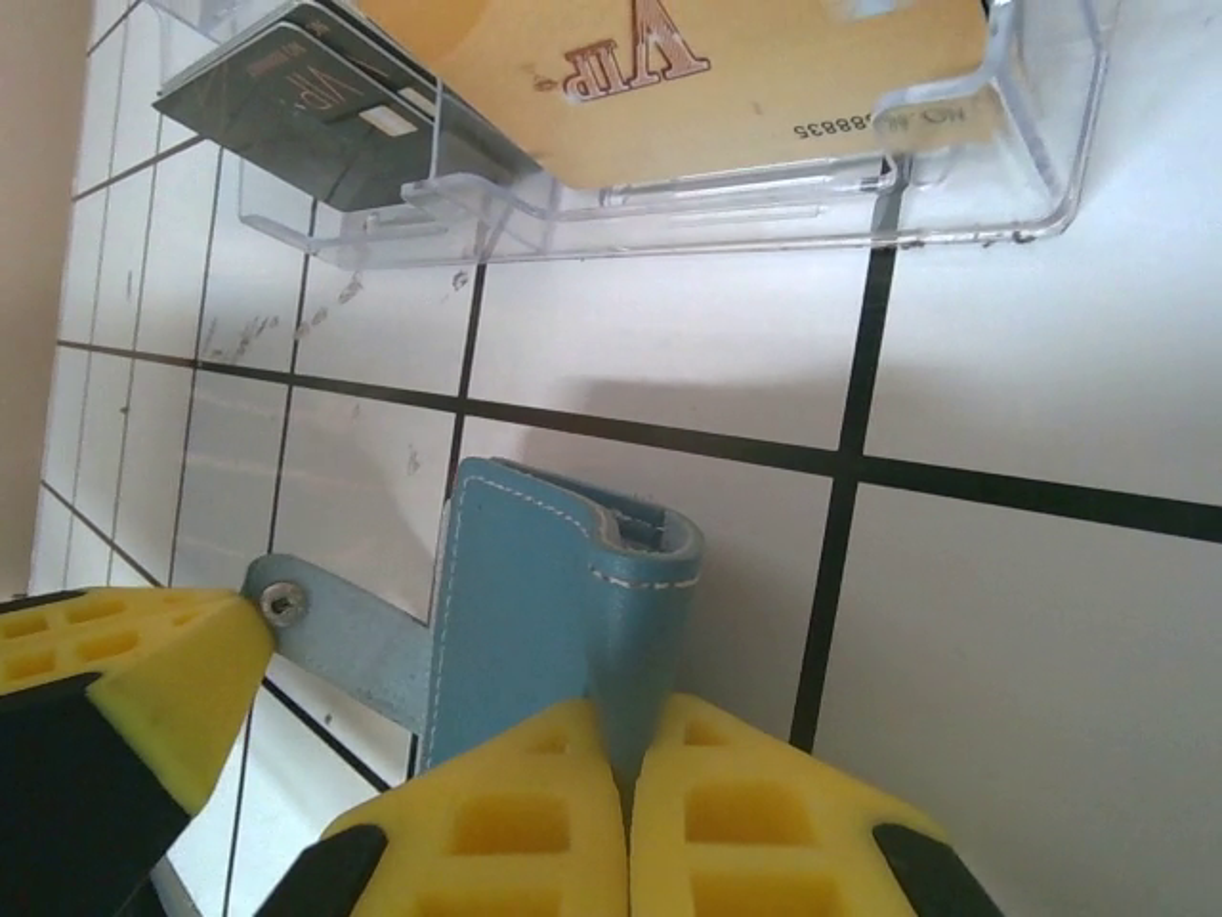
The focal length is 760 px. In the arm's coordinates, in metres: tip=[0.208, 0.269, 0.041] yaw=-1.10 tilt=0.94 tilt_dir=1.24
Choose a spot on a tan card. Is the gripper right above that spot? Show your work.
Tan card: at (617, 90)
Where the gripper would land: (773, 710)
Gap right in the picture ≈ -0.003 m
Gap up in the picture ≈ 0.093 m
Picture right, in the arm's axes = (cos(yaw), sin(yaw)) = (cos(-1.10), sin(-1.10)) = (0.454, -0.891)
Picture up, in the arm's axes = (-sin(yaw), cos(yaw)) = (0.891, 0.454)
Move = gap right × picture right + gap up × picture up = -0.003 × (0.454, -0.891) + 0.093 × (0.891, 0.454) = (0.082, 0.045) m
New position = tip + move = (0.208, 0.269) + (0.082, 0.045) = (0.290, 0.314) m
Distance to move = √(0.082² + 0.045²) = 0.094 m
Lined up (within 0.02 m)? 0.094 ≥ 0.02, so no
